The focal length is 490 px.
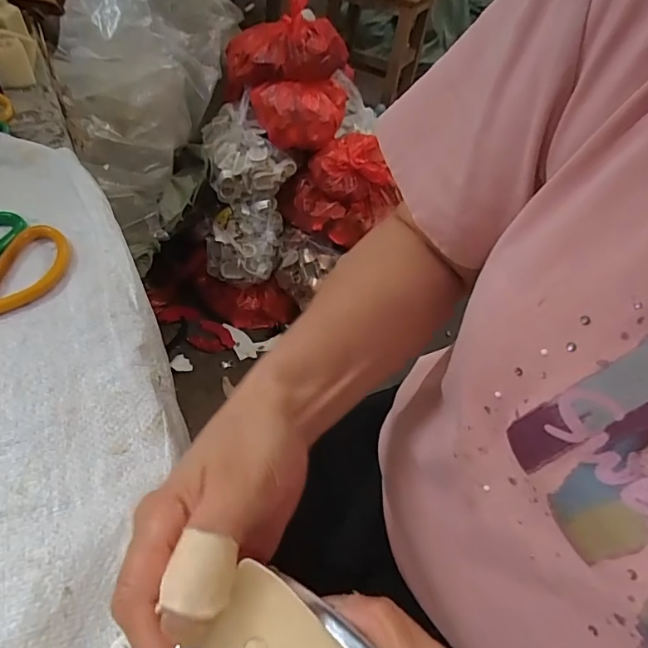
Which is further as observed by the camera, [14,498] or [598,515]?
[14,498]

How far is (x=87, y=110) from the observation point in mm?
857

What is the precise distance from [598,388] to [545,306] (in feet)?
0.120

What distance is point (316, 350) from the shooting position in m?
0.264

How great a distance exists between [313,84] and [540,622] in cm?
112.9

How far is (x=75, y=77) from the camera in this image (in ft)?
2.784

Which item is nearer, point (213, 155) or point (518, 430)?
point (518, 430)

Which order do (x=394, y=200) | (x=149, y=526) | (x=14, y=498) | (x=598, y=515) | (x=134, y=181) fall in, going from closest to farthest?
(x=149, y=526), (x=598, y=515), (x=14, y=498), (x=134, y=181), (x=394, y=200)

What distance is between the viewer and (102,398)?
29.6 centimetres

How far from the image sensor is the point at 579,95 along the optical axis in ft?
0.677

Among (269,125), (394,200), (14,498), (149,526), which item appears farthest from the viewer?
(394,200)

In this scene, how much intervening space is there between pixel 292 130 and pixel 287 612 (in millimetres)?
1050

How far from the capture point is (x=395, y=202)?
47.62 inches

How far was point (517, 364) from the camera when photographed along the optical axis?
0.220 metres

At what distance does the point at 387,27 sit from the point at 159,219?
211.9cm

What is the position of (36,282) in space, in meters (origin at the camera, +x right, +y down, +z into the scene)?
(-0.211, -0.030, 0.332)

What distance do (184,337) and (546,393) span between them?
3.538 feet

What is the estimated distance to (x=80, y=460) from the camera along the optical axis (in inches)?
10.60

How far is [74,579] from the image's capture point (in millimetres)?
228

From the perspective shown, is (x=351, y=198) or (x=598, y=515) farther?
(x=351, y=198)

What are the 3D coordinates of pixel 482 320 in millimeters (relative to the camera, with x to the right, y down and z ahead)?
(74, -2, 242)

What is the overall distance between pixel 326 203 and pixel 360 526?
860 millimetres

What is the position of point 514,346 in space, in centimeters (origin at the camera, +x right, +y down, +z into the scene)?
(8.1, 0.9, 22.2)
